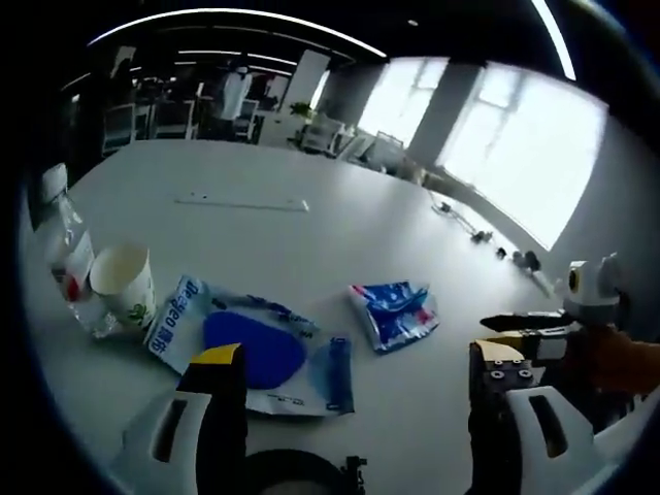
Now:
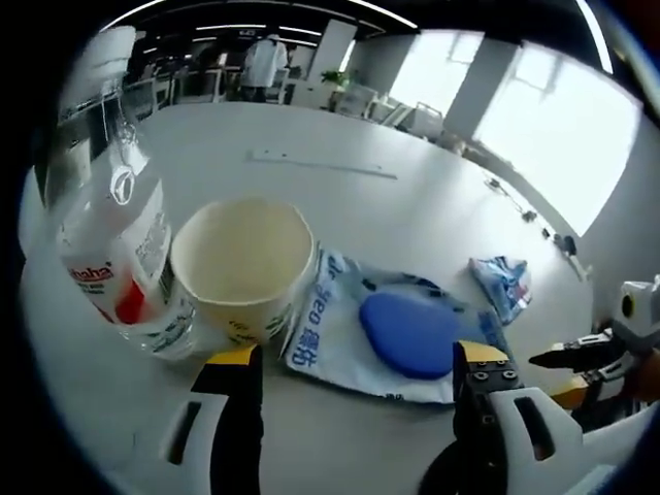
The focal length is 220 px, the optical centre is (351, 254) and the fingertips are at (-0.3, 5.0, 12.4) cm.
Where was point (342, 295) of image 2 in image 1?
[194, 309]
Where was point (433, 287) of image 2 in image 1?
[284, 311]
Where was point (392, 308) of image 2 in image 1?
[231, 324]
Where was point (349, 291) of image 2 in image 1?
[200, 307]
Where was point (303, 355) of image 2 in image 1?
[159, 344]
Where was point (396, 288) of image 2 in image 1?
[246, 309]
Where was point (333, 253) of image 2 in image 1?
[192, 278]
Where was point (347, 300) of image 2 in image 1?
[197, 313]
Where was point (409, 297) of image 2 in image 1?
[256, 318]
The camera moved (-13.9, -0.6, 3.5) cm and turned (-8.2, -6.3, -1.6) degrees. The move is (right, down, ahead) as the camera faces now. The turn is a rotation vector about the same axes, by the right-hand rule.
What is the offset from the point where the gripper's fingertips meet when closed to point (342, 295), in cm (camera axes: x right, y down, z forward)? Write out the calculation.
Same point in image 1: (194, 309)
Lens distortion: too large to triangulate
Estimated depth: about 17.3 cm
Right of the camera = (x - centre x) * depth / focal length = (342 - 351) * 17.3 / 220 = -0.7 cm
Down from the camera = (y - centre y) * depth / focal length = (295 - 254) * 17.3 / 220 = 3.2 cm
Offset = (right, down, depth) - fingertips = (-0.7, 3.2, 17.3) - (-0.3, 5.0, 12.4) = (-0.4, -1.8, 4.9) cm
If I closed now, would that point be between the fingertips? no
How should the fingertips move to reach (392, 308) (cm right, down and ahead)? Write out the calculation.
Same point in image 1: (231, 324)
Lens distortion: too large to triangulate
Estimated depth: about 18.2 cm
Right of the camera: about 3.5 cm
Down from the camera: about 4.6 cm
Offset = (right, down, depth) - fingertips = (3.5, 4.6, 18.2) - (-0.3, 5.0, 12.4) = (3.8, -0.4, 5.8) cm
If I closed now, would that point be between the fingertips? no
